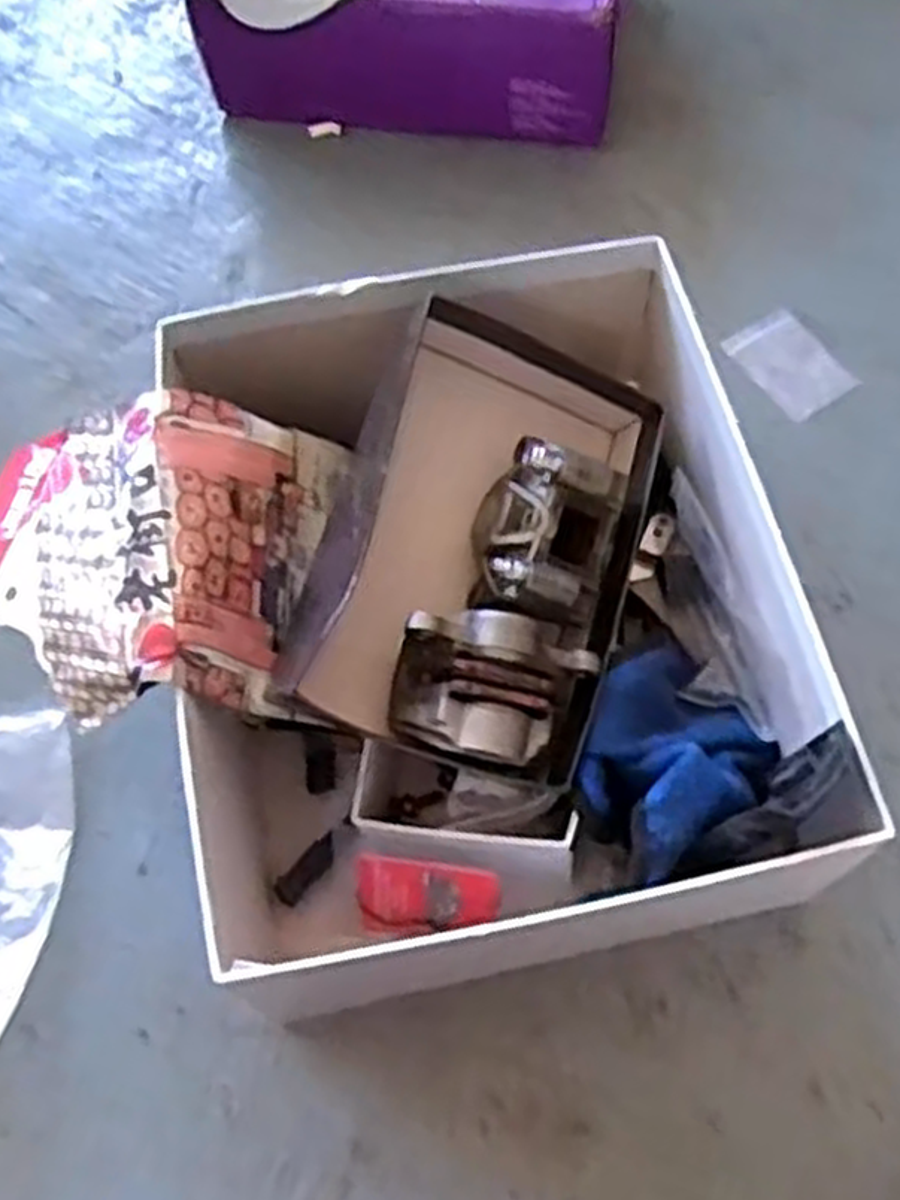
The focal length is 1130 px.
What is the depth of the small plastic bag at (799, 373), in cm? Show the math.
Edges: (750, 325), (829, 406)
Actual size ~ 7.9 cm
Apparent size = sqrt((829 - 750)**2 + (406 - 325)**2) = 113 px
Depth = focal length * actual size / apparent size = 1130 * 7.9 / 113 = 79.0 cm
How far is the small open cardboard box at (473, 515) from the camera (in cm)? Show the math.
Edges: (549, 347), (413, 748)
Actual size ~ 22.3 cm
Apparent size = sqrt((549 - 413)**2 + (748 - 347)**2) = 423 px
Depth = focal length * actual size / apparent size = 1130 * 22.3 / 423 = 59.6 cm
